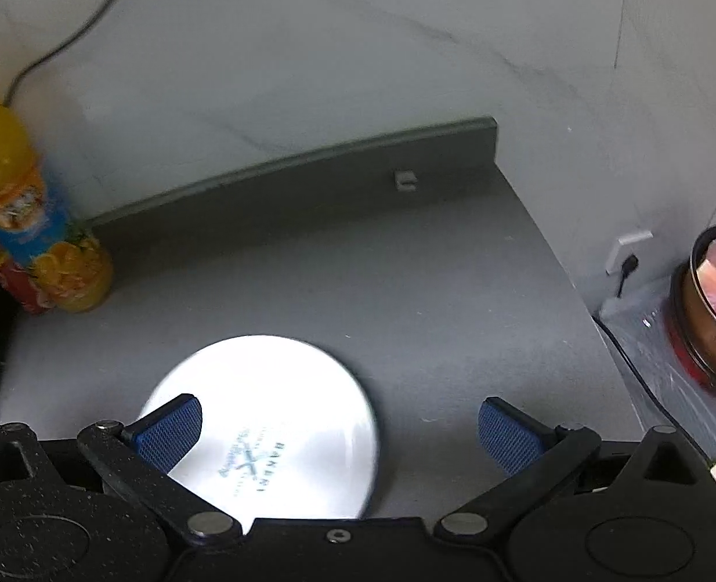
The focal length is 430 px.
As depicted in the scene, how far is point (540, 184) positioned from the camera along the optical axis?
0.514 meters

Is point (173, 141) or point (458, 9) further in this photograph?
point (173, 141)

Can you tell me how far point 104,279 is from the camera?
390mm

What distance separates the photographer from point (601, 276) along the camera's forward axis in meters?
0.726

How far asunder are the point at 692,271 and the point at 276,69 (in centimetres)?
58.7

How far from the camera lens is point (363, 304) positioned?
355 mm

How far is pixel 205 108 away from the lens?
0.350m

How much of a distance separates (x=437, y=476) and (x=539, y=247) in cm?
22.5

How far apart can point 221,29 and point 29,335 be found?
38.6cm

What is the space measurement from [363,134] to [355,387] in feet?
0.851

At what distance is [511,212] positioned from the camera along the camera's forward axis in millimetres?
399

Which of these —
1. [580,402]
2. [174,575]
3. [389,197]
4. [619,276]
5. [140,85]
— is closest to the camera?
[174,575]

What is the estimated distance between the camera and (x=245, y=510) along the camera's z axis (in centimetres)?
25.4

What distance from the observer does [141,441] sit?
3.65 inches

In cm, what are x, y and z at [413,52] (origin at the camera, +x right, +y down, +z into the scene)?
(5.3, -21.9, 34.9)

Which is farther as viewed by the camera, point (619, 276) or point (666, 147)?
point (619, 276)

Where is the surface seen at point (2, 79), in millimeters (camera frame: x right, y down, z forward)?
(-323, -196, 253)

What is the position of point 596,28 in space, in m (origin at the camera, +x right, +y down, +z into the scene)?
(0.261, -0.281, 0.344)

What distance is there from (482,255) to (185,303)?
0.276m

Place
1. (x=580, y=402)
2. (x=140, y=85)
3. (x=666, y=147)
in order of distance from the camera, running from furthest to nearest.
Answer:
(x=666, y=147) > (x=140, y=85) > (x=580, y=402)

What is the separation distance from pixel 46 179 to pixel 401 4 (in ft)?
1.153

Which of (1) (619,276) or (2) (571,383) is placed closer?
(2) (571,383)

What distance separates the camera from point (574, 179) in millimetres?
517
